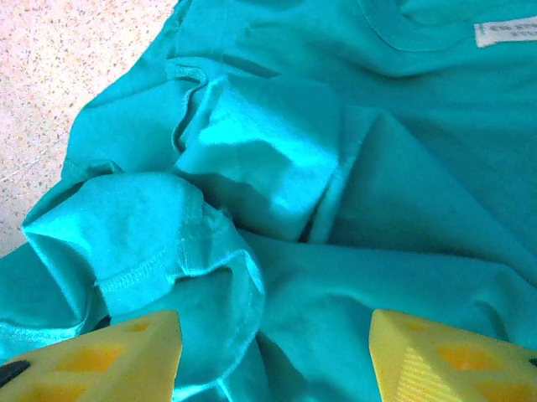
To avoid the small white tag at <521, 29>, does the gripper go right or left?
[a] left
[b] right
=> [a]
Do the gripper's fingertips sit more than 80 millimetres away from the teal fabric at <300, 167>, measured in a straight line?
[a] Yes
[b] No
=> [b]
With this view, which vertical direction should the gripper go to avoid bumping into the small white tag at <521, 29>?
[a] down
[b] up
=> [a]
